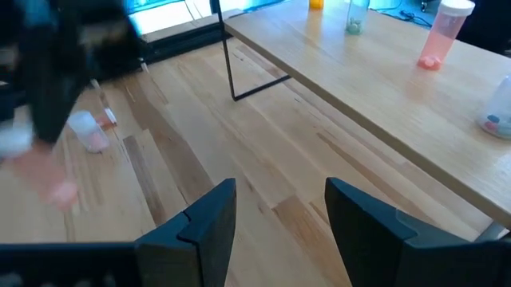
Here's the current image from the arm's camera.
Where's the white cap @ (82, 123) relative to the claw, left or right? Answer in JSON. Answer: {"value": "left"}
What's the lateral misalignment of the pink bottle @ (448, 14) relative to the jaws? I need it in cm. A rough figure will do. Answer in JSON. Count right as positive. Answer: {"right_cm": 16}
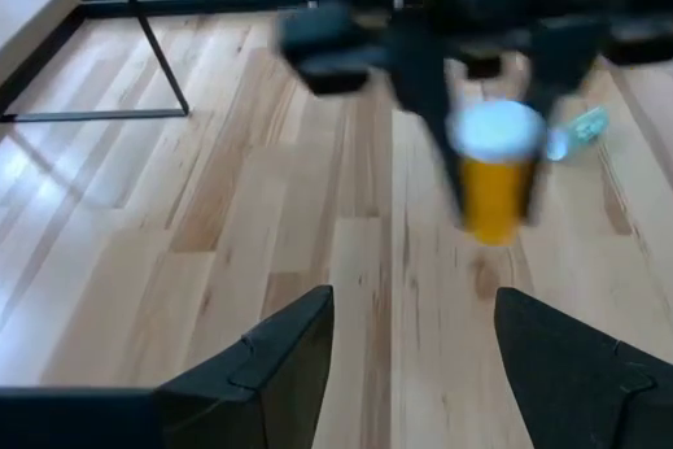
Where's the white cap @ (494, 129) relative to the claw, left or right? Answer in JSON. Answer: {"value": "right"}
